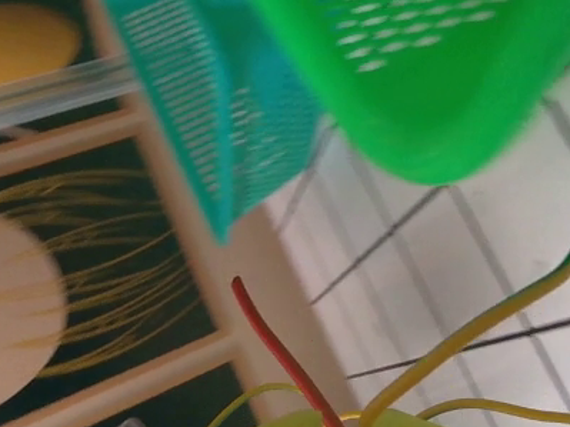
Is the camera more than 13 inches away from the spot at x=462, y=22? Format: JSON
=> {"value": false}
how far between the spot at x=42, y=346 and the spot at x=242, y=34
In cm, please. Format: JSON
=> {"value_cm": 56.0}
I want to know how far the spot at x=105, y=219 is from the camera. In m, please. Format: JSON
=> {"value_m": 0.794}
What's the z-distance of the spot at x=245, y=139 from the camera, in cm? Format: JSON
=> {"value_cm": 38.7}
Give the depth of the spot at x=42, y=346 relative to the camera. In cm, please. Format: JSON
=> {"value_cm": 72.9}
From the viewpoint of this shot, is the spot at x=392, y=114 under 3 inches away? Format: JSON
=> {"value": false}
